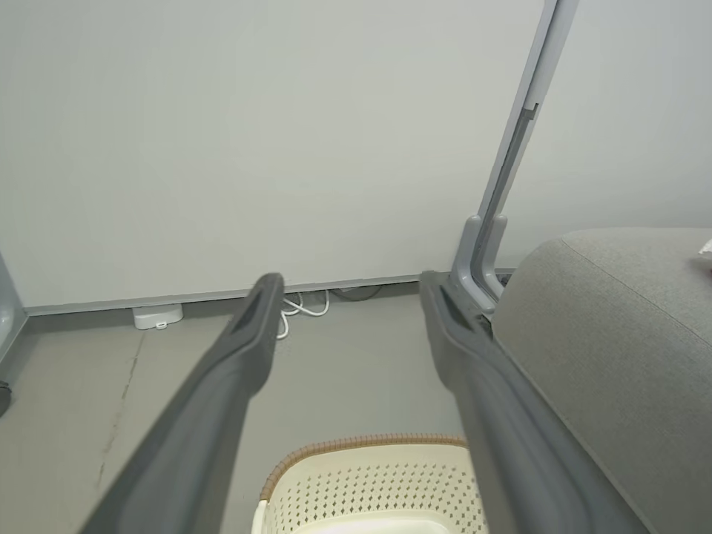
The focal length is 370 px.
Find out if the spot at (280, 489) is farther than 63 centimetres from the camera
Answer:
no
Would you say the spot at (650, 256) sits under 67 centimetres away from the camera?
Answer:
yes
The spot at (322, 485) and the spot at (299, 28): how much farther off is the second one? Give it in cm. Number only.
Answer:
9.1
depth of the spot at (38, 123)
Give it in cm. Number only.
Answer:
51.2
